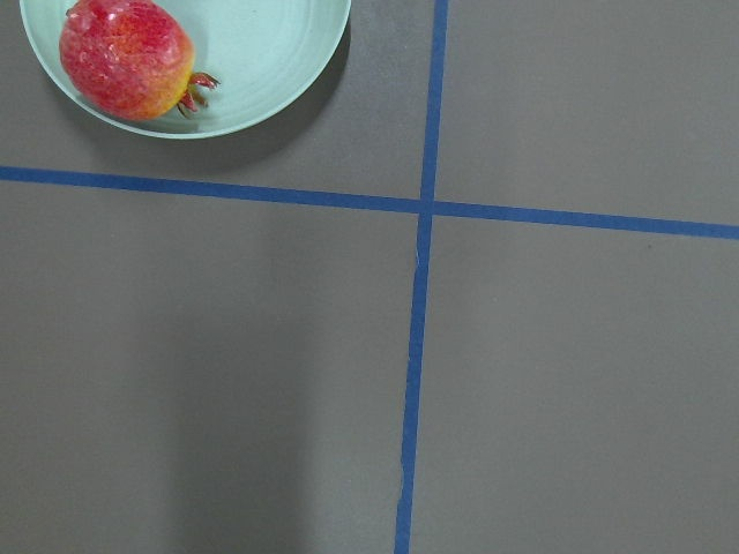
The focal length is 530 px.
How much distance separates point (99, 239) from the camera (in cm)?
38.1

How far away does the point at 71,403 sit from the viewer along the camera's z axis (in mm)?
373

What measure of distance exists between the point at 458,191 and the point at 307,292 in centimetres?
13.3

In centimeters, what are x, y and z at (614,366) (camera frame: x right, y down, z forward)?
(17.7, 6.6, 38.5)

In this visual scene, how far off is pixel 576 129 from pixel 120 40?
312 mm

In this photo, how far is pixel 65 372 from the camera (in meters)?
0.374

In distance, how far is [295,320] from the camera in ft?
1.251

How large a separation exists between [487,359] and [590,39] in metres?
0.252

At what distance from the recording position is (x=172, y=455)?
1.223 ft

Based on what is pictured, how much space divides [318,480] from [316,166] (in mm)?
224

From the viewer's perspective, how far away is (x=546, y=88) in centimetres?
39.7

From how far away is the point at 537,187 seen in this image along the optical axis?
39.2 cm

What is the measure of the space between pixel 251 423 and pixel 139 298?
11.9 centimetres

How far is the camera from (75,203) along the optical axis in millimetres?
382

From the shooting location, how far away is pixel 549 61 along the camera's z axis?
39.8 cm

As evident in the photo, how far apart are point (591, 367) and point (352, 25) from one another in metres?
0.306

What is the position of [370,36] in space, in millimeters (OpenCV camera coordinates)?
(0, -178, 396)

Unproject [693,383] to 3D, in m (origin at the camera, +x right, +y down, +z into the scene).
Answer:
(0.235, 0.079, 0.386)
